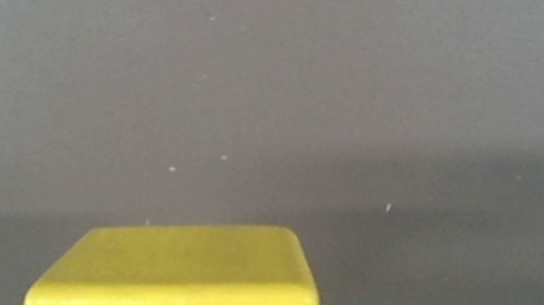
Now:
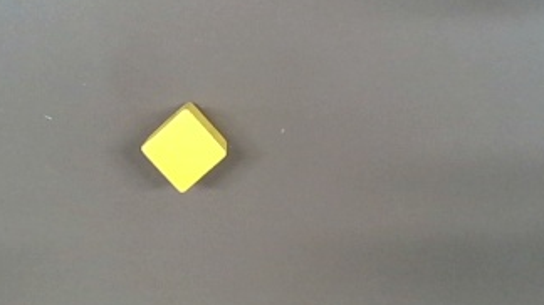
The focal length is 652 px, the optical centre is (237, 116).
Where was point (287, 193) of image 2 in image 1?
out of view
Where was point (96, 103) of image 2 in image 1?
out of view
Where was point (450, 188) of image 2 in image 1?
out of view
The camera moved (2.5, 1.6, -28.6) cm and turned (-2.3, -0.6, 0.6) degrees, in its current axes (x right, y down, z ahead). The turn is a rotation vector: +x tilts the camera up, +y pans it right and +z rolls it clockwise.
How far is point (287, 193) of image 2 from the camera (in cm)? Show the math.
Match in image 1: out of view, so can't triangulate
Depth by eye ≈ 56.3 cm
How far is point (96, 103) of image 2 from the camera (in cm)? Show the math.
Match in image 1: out of view, so can't triangulate
Depth by eye ≈ 55.1 cm
